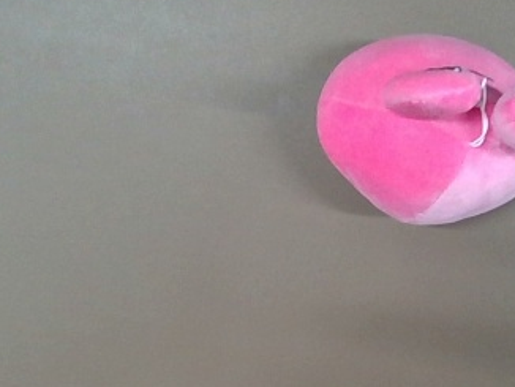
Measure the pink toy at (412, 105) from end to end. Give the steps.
Physical span ≈ 16.6 cm
Opposite edges: (355, 52), (512, 198)
Apparent span = √((512 - 355)² + (198 - 52)²) = 214 px
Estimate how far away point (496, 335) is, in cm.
59.5
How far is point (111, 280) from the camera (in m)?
0.60
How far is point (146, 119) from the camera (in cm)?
55.6
